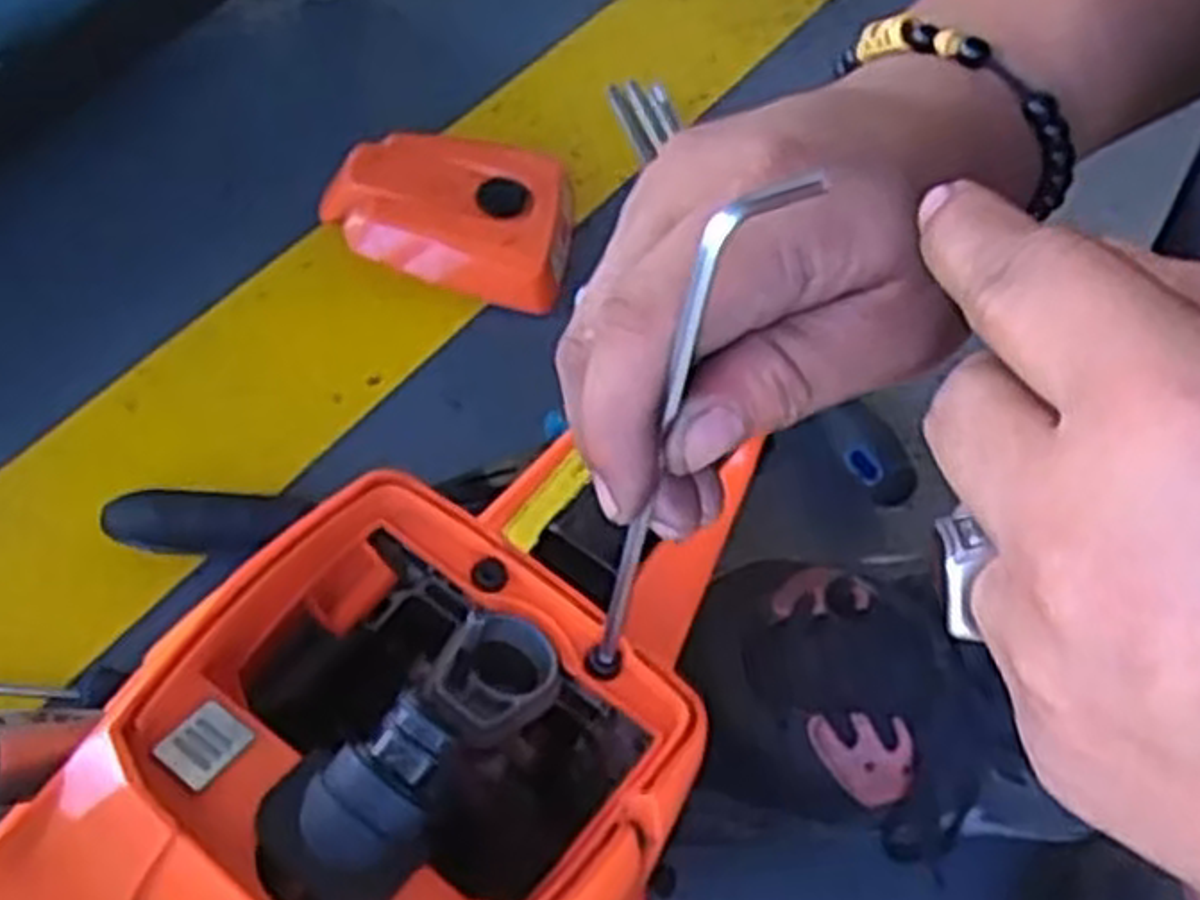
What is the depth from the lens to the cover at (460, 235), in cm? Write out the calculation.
Edge pixels: (324, 191), (569, 250)
Real span across the view ≈ 13.4 cm
Span in the image = sqrt((569 - 324)^2 + (250 - 191)^2) = 252 px
Focal length ≈ 1260 px
Distance = focal length * real span / span in the image = 1260 * 13.4 / 252 = 67.0 cm
